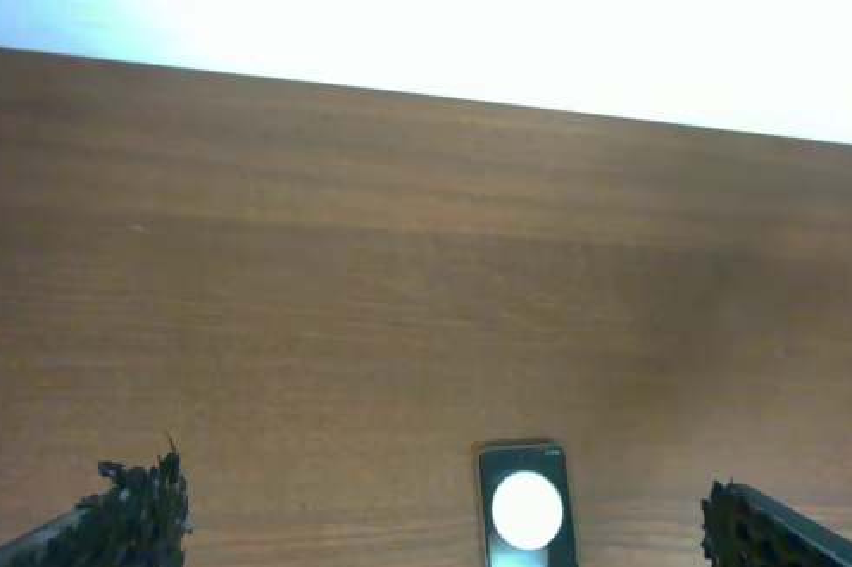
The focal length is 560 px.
Should the end effector go left or right so it's aligned with the phone? Reply in plain English.
Answer: Right, no doubt.
Along the gripper's pointing direction, how far is the fingertip plane from the phone? (Unit: mm) No need to be exact. Reply in plain English.
Answer: That'd be 223 mm.
